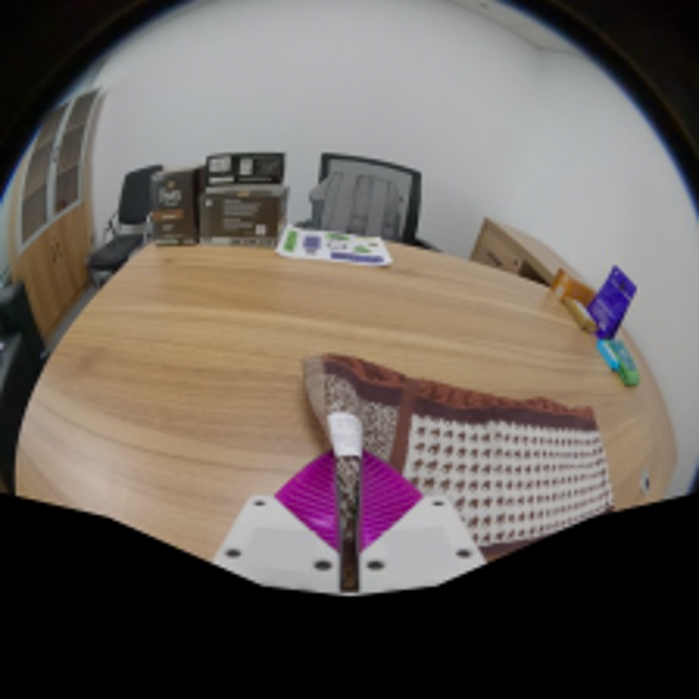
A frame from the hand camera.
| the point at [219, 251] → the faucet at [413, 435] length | Faucet not found. |
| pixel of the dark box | [241, 198] |
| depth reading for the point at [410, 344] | 30.6 cm. |
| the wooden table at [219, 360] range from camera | 24.0 cm. |
